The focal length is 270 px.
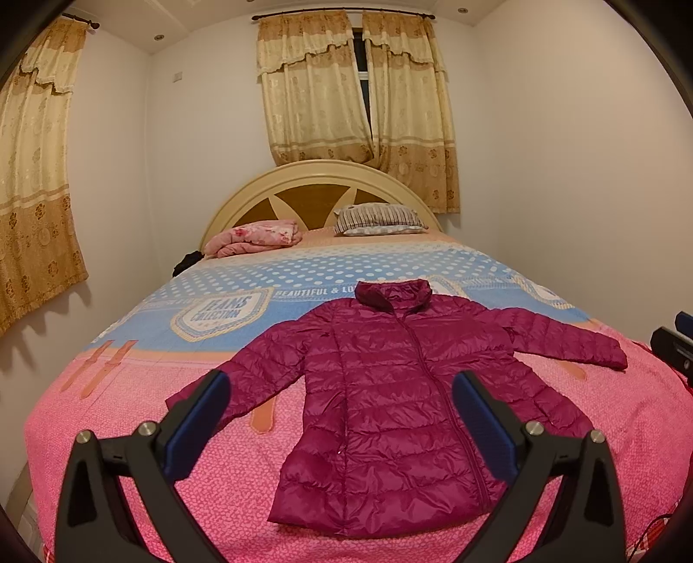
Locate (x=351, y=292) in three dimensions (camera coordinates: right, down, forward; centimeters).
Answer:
(4.1, -0.5, 82.0)

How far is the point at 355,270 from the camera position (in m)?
1.009

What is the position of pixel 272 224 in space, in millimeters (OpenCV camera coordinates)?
(-409, -434, 1574)

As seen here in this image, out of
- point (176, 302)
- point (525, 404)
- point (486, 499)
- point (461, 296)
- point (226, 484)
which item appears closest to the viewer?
point (486, 499)

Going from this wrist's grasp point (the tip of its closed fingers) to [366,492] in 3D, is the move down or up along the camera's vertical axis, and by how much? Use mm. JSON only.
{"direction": "down", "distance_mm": 193}

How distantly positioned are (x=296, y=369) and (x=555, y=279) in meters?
1.772

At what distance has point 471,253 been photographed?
3.848 feet

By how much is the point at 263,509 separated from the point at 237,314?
22.69 inches

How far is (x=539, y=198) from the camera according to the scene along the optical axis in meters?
1.346

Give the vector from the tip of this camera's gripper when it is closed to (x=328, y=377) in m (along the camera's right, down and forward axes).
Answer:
(-0.018, 0.107, 0.307)

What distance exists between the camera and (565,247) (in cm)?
119.7

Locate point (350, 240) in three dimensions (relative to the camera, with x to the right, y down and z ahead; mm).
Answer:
(72, -326, 1571)

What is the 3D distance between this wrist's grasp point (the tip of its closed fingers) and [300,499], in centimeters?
21.0

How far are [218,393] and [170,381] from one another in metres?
0.492

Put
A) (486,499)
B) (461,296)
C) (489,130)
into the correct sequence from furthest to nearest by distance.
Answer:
1. (489,130)
2. (461,296)
3. (486,499)

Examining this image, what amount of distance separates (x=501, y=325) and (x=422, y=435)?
0.369m

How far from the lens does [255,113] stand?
5.487 feet

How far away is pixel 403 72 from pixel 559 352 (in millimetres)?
2211

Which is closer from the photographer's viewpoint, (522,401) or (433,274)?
(522,401)

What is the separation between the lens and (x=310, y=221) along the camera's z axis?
1945 mm

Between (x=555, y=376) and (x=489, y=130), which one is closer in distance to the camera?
(x=555, y=376)

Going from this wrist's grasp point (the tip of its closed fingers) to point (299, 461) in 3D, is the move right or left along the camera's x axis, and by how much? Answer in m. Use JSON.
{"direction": "left", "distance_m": 0.045}

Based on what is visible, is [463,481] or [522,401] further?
[522,401]

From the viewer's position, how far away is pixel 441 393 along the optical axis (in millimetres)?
367

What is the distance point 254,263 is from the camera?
1252 millimetres

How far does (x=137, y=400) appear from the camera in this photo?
1.264ft

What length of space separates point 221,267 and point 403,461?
1.214 meters
